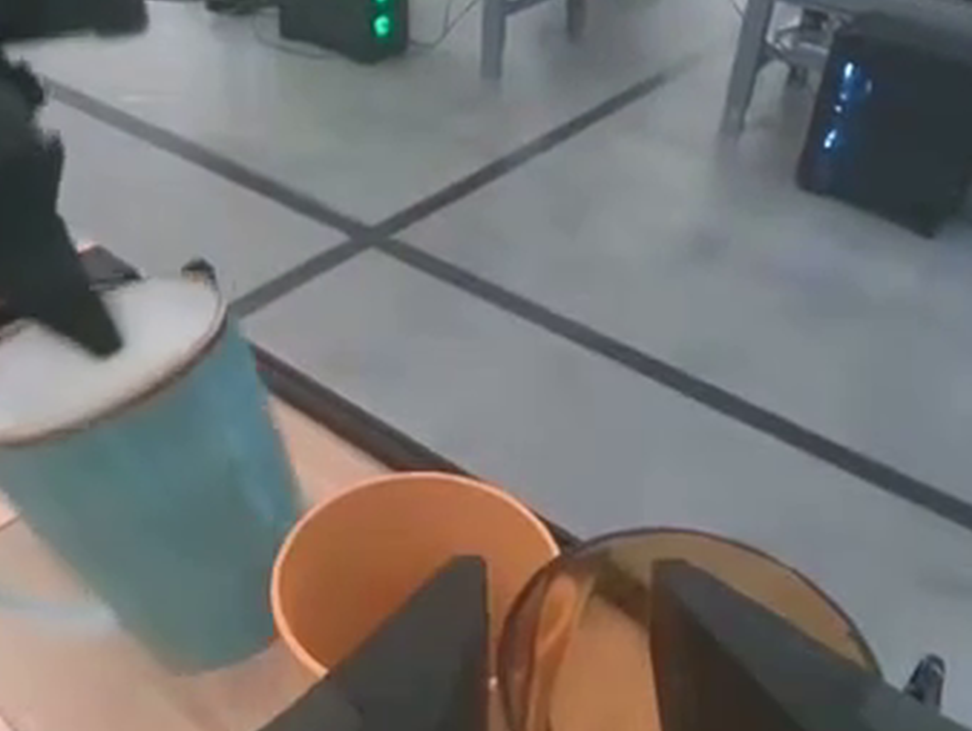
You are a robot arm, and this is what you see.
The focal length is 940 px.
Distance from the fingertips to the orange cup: 20 cm.
